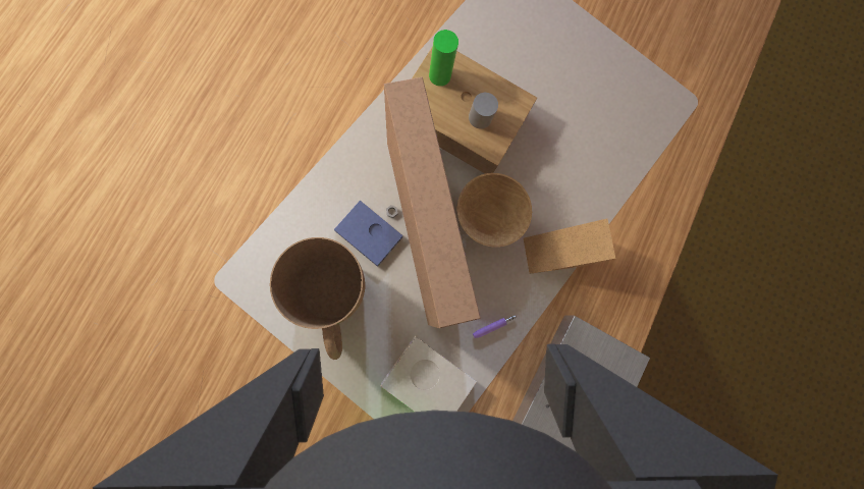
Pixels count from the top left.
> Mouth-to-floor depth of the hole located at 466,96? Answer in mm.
3 millimeters.
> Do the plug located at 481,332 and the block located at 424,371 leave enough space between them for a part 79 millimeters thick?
No.
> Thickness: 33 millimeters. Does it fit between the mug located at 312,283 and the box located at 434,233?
Yes.
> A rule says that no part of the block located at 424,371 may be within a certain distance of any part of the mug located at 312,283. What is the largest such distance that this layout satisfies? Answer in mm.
55 millimeters.
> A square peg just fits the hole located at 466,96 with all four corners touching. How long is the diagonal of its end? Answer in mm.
13 millimeters.
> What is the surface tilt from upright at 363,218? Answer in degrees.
90°.
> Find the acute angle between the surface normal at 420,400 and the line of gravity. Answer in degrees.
0°.
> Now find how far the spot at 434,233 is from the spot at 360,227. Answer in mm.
159 millimeters.
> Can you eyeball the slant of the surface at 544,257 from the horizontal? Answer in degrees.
43°.
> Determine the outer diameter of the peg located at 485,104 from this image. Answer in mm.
27 millimeters.
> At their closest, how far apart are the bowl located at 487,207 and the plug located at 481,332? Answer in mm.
85 millimeters.
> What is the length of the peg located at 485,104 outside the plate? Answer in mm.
34 millimeters.
